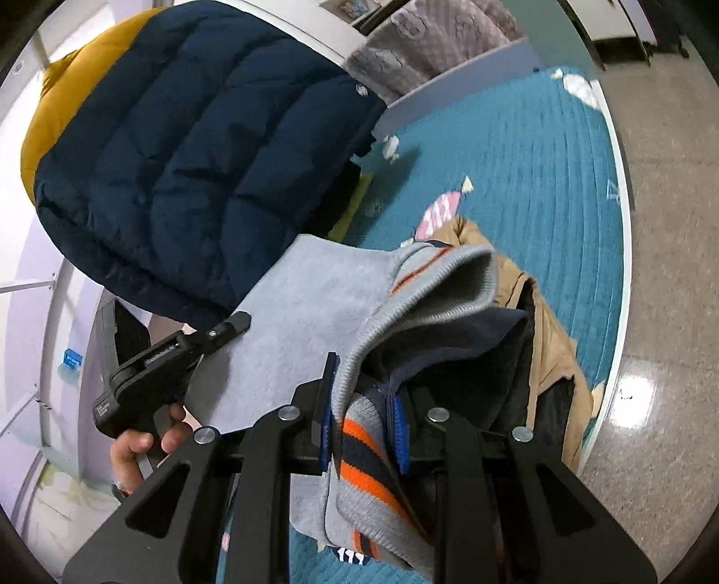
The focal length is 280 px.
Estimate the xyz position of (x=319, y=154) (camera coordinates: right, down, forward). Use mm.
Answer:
(-68, -239, 430)

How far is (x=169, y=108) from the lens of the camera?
30.0cm

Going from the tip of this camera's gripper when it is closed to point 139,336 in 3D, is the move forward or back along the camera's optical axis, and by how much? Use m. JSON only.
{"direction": "forward", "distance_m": 0.055}

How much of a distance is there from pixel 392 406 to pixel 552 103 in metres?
0.494

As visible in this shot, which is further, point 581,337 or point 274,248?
point 274,248

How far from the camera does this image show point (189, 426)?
7.22 inches

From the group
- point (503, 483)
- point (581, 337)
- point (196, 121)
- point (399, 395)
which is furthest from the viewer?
point (196, 121)

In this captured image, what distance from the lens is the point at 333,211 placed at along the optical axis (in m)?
0.583

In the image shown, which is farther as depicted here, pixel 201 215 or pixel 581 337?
pixel 201 215

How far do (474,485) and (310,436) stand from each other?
4.6 centimetres

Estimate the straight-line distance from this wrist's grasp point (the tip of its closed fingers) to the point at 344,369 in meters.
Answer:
0.042

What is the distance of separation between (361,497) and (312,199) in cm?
47.3

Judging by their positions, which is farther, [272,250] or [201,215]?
[272,250]

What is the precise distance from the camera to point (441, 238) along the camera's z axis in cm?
27.8

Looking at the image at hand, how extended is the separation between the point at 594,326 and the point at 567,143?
0.816 feet

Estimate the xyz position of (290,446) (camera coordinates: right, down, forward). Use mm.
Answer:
(-19, 43, 68)

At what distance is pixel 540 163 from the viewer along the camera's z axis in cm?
27.8

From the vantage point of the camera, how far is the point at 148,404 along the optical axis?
6.54 inches

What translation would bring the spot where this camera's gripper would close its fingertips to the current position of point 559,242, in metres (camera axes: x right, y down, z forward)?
(0.207, -0.090, 0.100)

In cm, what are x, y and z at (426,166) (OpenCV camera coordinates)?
(13.5, -25.5, 50.5)

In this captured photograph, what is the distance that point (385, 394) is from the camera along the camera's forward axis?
0.303ft

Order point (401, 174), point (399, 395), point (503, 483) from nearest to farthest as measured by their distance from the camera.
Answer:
point (503, 483), point (399, 395), point (401, 174)

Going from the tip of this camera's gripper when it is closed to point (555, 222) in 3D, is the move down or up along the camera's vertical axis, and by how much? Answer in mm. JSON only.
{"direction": "up", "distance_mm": 115}

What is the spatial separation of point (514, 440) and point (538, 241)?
26.2cm

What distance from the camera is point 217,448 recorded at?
0.197 feet

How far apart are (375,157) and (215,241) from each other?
548 millimetres

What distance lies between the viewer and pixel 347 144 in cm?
44.1
